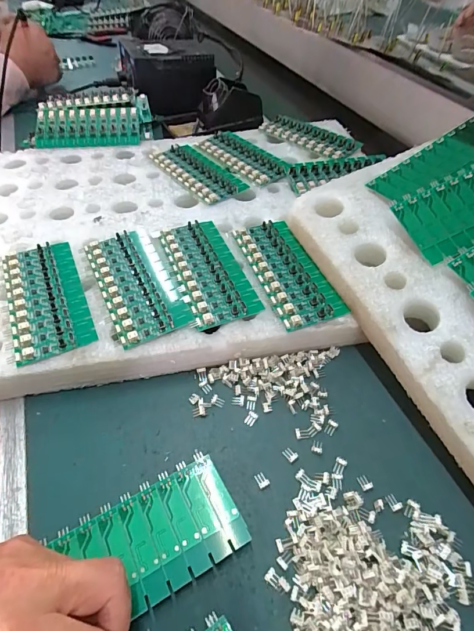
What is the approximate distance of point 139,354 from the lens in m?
0.302

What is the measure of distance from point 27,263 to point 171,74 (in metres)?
0.473

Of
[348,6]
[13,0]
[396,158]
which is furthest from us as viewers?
[13,0]

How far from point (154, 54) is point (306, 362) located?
2.025ft

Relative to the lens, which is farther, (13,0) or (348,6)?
(13,0)

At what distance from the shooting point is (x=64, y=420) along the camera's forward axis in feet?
0.984

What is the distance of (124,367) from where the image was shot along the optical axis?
308 mm

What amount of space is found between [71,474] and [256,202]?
1.090ft

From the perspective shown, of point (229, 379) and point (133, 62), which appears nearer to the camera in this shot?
point (229, 379)

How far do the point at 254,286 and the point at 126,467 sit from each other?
18.6 centimetres

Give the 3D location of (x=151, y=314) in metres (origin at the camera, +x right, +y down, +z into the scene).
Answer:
(-0.074, -0.001, 0.320)

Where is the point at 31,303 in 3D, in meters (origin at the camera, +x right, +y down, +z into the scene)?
(-0.182, -0.011, 0.330)

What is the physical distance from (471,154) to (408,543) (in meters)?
0.335

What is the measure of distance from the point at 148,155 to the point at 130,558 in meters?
0.461

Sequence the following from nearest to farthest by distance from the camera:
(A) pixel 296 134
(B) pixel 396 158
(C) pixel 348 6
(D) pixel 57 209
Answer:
(B) pixel 396 158 → (D) pixel 57 209 → (A) pixel 296 134 → (C) pixel 348 6

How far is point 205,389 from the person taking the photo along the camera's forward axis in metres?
0.320

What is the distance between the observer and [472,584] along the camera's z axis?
22.9 centimetres

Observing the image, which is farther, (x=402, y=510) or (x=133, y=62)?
(x=133, y=62)

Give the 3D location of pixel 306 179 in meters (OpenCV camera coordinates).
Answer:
(0.084, -0.164, 0.449)

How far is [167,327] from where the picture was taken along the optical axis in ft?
1.029

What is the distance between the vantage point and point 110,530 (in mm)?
244

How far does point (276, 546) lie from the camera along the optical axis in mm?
243

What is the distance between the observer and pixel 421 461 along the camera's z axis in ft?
0.915
